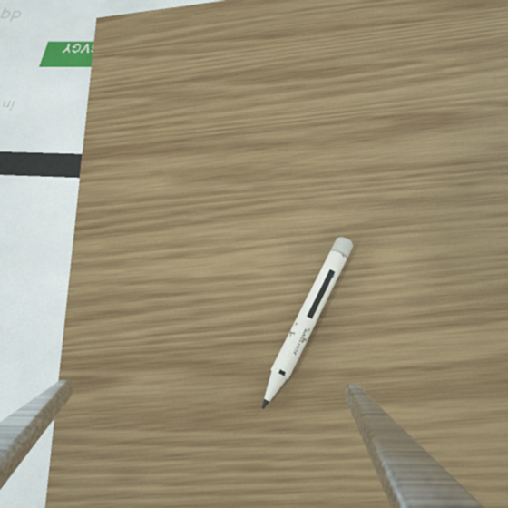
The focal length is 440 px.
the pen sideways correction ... Right by 1.5 inches
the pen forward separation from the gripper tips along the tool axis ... 2.6 inches
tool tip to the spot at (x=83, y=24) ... 10.8 inches
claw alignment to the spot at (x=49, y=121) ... Left by 4.3 inches, then up by 3.6 inches
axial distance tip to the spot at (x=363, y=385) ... 2.2 inches
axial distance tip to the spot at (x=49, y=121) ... 6.3 inches
